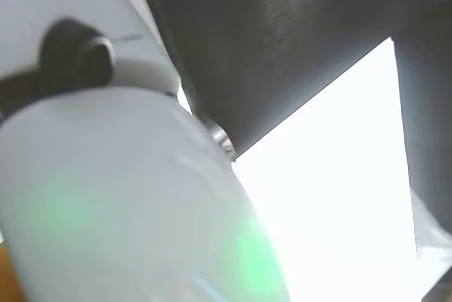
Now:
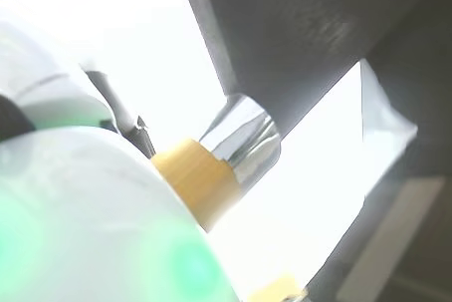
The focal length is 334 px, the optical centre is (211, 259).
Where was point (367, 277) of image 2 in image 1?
out of view
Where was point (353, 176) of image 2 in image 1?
[410, 286]
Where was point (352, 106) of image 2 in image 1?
[406, 230]
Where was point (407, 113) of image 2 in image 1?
out of view
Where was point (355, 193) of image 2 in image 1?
[412, 300]
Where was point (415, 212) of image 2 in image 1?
out of view
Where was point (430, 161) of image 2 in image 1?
out of view
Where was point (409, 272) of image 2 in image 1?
out of view
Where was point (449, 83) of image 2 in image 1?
out of view
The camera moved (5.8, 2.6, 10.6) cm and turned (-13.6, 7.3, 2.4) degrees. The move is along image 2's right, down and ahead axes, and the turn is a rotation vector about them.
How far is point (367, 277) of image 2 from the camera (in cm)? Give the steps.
Same point in image 1: out of view, so can't triangulate
Estimated depth ≈ 212.1 cm
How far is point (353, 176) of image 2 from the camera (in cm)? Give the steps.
Same point in image 1: (410, 286)
Lens distortion: too large to triangulate
Estimated depth ≈ 60.0 cm
